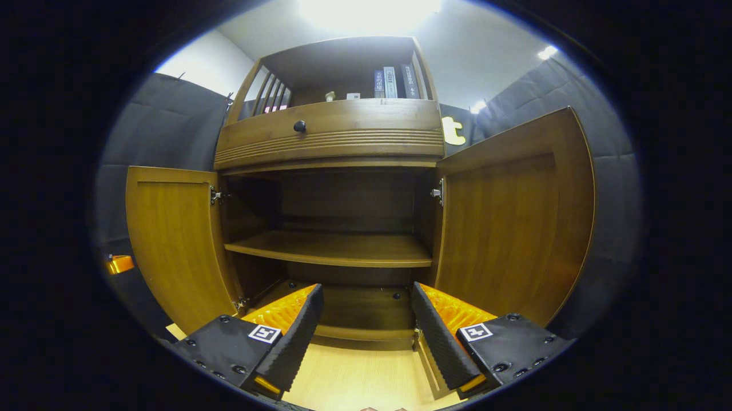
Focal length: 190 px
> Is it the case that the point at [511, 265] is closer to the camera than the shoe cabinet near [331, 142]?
yep
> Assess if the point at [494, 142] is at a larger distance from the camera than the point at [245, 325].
yep
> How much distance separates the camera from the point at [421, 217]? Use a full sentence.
Along the camera's viewing axis, the point at [421, 217] is 0.517 metres out.
